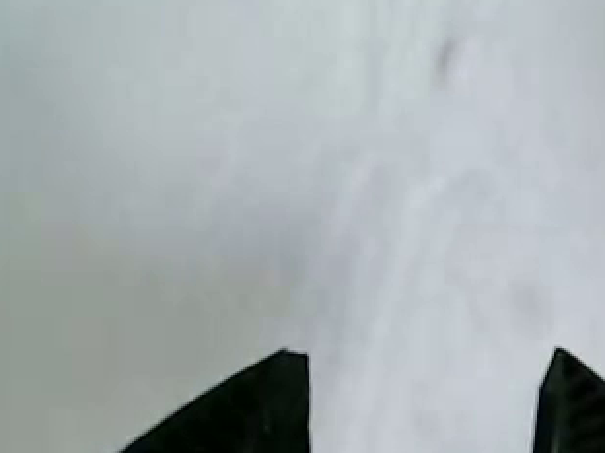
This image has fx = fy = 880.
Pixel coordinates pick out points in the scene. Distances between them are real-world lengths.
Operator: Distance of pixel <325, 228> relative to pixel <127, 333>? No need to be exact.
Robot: 6 cm
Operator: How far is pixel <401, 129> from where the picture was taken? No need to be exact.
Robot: 23 cm
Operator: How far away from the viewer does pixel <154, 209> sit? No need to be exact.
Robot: 23 cm
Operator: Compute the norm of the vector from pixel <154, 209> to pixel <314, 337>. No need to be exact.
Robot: 6 cm
